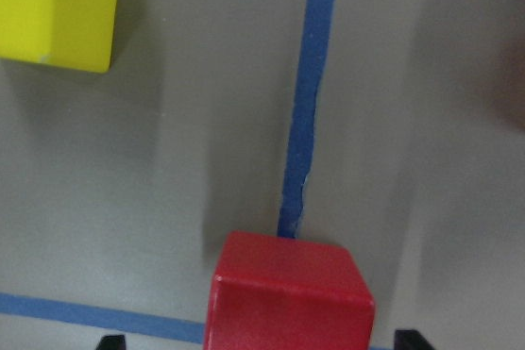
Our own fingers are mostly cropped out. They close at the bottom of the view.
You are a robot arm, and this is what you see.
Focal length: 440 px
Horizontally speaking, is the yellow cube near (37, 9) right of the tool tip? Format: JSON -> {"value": false}
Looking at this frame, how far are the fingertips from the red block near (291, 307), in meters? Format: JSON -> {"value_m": 0.037}
